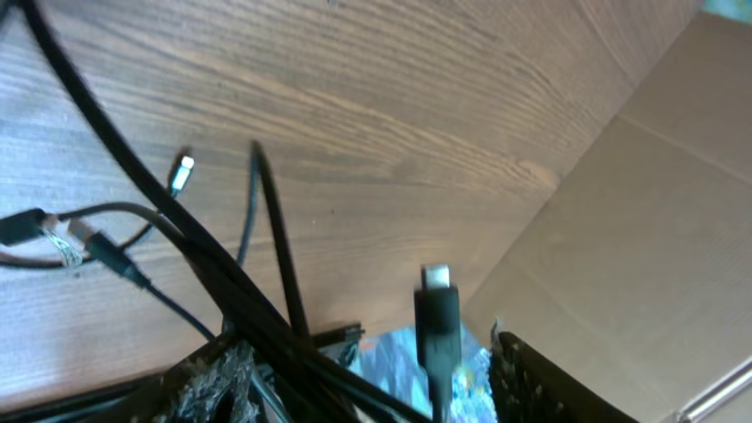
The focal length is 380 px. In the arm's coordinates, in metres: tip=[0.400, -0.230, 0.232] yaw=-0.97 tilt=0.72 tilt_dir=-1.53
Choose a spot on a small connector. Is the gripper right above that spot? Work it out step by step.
Small connector: at (21, 227)
Spot straight below the gripper: (141, 33)
Gap right in the picture ~ -0.119 m
Gap up in the picture ~ -0.103 m
Picture right, in the arm's axes = (cos(yaw), sin(yaw)) = (cos(-0.97), sin(-0.97)) = (0.565, -0.825)
Picture up, in the arm's axes = (-sin(yaw), cos(yaw)) = (0.825, 0.565)
Move = gap right * picture right + gap up * picture up = -0.119 * (0.565, -0.825) + (-0.103) * (0.825, 0.565) = (-0.152, 0.040) m
Goal = tip + move = (0.400, -0.230) + (-0.152, 0.040) = (0.248, -0.190) m
Length of the move = sqrt((-0.152)**2 + 0.040**2) = 0.157 m
Lined up (within 0.02 m)? 0.157 >= 0.02, so no
